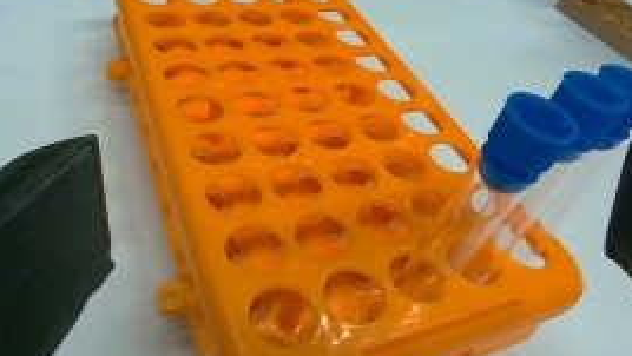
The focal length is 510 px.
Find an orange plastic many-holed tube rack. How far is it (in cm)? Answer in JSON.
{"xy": [310, 152], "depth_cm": 18.9}
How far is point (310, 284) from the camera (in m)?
0.147
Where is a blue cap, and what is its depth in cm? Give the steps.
Location: (531, 130)
Endpoints: (502, 190), (551, 101)
Apparent size = √((551 - 502)² + (190 - 101)²) = 102 px
Real size ≈ 2.3 cm
Distance from the camera = focal length · real size / apparent size = 510 · 2.3 / 102 = 11.5 cm
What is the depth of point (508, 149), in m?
0.112
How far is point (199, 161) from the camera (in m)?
0.175
